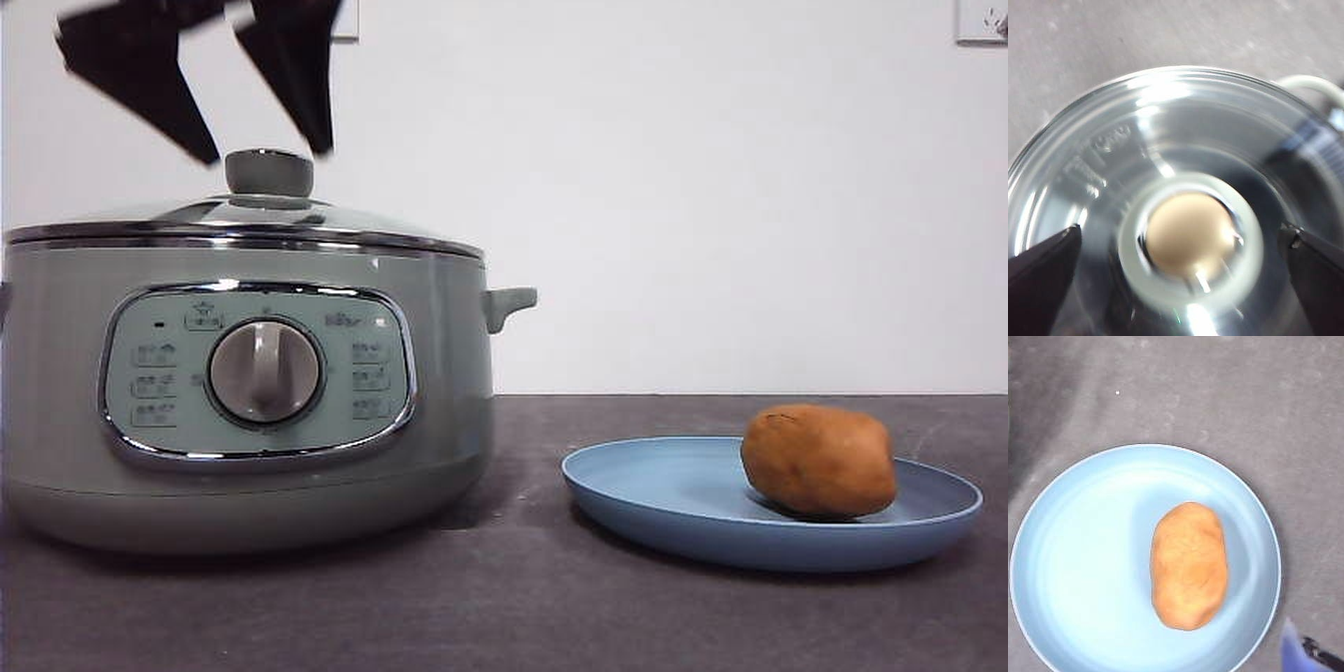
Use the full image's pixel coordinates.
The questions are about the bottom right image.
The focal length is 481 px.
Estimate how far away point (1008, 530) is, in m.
0.407
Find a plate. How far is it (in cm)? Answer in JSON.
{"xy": [1082, 575], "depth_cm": 38.1}
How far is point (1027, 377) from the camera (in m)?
0.457
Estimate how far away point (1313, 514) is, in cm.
37.8
